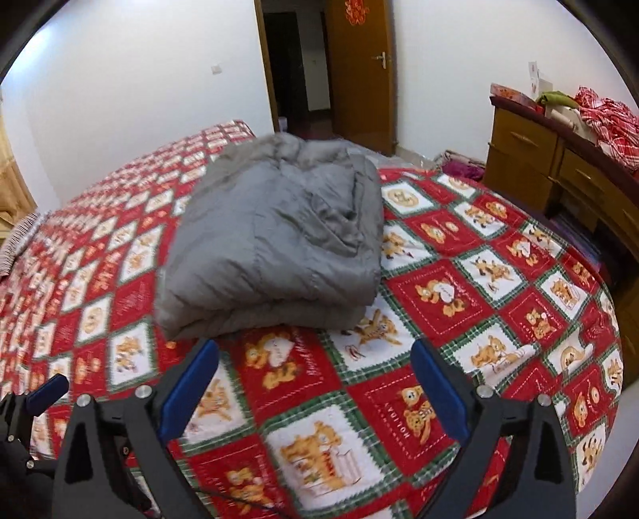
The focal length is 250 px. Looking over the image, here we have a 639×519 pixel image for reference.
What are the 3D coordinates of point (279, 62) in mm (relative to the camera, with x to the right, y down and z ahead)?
(-490, -3067, 2577)

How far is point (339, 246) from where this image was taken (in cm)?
18.2

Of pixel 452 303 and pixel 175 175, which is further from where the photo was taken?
pixel 175 175

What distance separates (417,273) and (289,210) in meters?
0.163

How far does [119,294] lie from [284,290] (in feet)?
0.968

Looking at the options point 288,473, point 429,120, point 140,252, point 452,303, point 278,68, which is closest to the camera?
point 288,473

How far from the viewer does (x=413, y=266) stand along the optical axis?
0.270 m

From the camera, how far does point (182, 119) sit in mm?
1607

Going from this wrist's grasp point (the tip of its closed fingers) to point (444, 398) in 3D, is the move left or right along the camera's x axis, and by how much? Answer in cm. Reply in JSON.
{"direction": "right", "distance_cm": 5.0}

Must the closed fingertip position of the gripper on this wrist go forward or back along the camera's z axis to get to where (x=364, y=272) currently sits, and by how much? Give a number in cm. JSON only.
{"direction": "forward", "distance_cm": 4.6}

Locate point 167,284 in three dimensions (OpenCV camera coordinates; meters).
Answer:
(-0.124, 0.010, 0.182)

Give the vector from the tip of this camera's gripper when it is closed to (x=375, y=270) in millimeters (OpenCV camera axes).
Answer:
(46, -38, 51)

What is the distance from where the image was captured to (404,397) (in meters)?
0.170

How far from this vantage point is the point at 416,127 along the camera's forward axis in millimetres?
1603

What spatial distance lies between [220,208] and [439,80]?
1.846 m

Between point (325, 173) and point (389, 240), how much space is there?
0.117m

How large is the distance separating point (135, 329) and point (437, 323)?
1.138 feet

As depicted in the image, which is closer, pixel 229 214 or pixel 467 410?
pixel 467 410

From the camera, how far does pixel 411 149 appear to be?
1.778 meters

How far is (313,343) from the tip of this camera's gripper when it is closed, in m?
0.089

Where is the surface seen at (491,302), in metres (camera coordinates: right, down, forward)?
(0.204, 0.035, 0.225)

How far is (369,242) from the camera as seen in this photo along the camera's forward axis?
204 millimetres

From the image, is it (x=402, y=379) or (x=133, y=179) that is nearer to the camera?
(x=402, y=379)

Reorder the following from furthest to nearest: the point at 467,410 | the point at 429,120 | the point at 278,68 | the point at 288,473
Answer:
the point at 278,68
the point at 429,120
the point at 288,473
the point at 467,410

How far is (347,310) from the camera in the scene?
0.207 meters

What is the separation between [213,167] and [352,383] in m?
0.360

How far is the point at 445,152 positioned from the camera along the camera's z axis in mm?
1157
